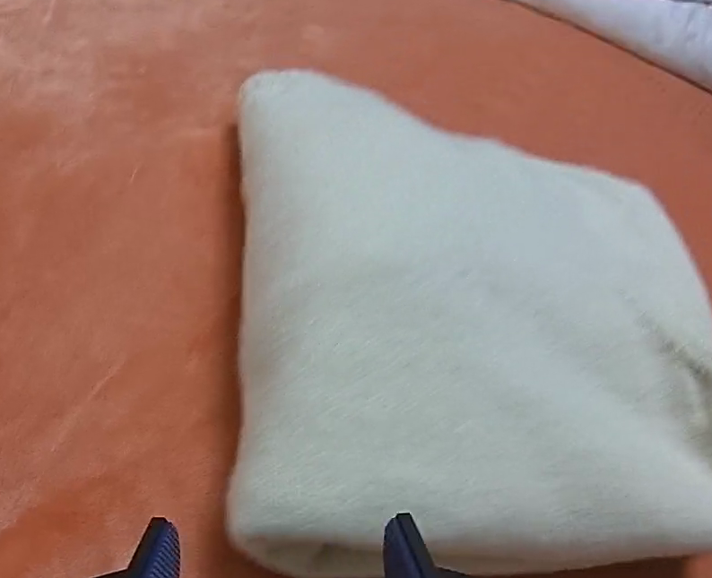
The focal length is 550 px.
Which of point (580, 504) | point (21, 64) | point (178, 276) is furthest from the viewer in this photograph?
point (21, 64)

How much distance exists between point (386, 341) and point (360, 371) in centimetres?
1.4

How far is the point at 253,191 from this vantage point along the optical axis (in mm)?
243

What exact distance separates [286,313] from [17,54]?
1.226 ft

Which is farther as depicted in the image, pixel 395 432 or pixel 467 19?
pixel 467 19

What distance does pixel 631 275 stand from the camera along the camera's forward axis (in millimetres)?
259

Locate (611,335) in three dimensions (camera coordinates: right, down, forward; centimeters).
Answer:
(11.3, 1.6, 22.7)

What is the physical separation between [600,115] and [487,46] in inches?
6.48

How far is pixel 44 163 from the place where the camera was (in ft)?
0.927

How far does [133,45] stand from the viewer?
1.352 ft

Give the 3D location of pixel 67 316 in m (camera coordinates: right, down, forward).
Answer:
(-0.124, 0.009, 0.218)

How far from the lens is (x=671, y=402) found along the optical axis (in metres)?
0.220

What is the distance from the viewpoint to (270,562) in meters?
0.160

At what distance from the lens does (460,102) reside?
1.610 feet

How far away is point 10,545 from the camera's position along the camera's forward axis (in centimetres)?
14.7

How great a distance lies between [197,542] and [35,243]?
16.8 cm

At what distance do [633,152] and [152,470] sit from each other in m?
0.607

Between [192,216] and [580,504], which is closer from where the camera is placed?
[580,504]

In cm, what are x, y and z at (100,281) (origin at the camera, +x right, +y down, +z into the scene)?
(-11.6, -0.6, 23.7)

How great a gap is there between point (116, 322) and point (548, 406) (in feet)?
0.586

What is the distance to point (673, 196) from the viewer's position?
53.7 cm

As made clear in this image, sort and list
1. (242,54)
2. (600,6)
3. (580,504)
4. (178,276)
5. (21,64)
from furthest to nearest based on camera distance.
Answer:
(600,6) → (242,54) → (21,64) → (178,276) → (580,504)

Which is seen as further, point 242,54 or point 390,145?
point 242,54
